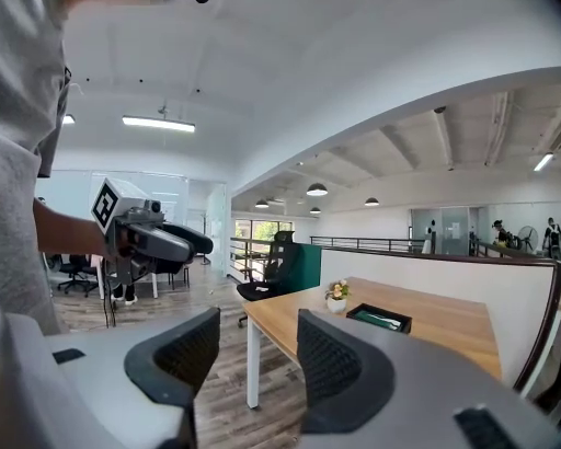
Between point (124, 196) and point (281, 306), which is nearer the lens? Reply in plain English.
Point (124, 196) is closest.
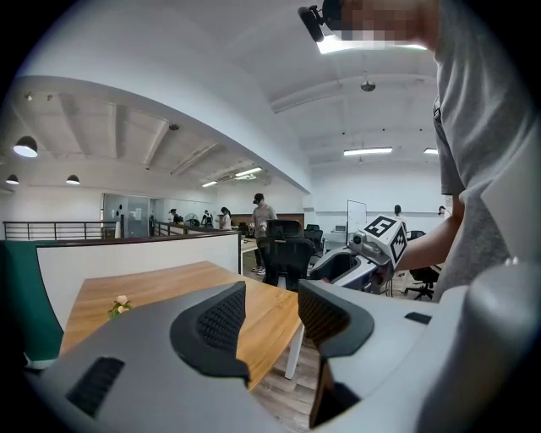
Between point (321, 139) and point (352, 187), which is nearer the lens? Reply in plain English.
Point (321, 139) is closest.
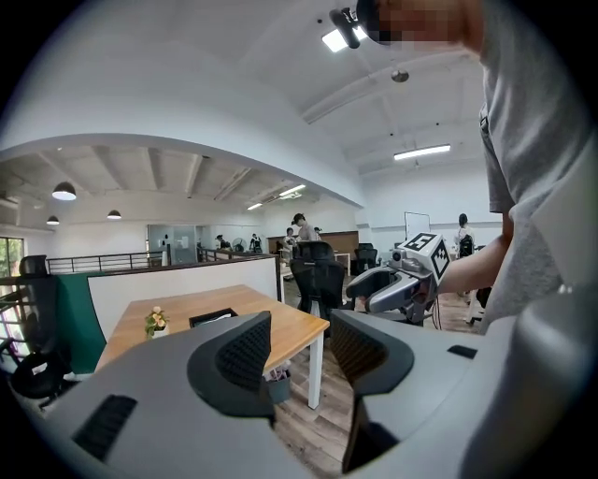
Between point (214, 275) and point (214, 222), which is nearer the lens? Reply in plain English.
Point (214, 275) is closest.
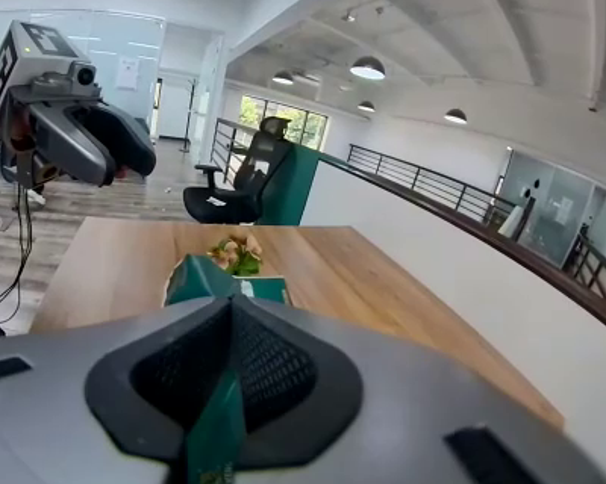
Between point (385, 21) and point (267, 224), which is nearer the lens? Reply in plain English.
Point (267, 224) is closest.
